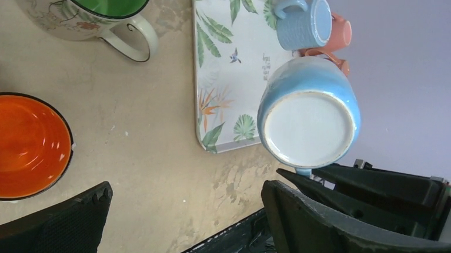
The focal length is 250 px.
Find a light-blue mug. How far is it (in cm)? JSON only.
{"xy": [308, 114], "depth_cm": 19.9}
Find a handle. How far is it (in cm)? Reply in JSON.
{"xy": [136, 23], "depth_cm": 25.2}
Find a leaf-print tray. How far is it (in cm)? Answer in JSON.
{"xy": [240, 54], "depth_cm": 49.2}
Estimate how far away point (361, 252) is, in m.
0.065
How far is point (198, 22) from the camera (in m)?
0.416
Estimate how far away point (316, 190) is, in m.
0.245
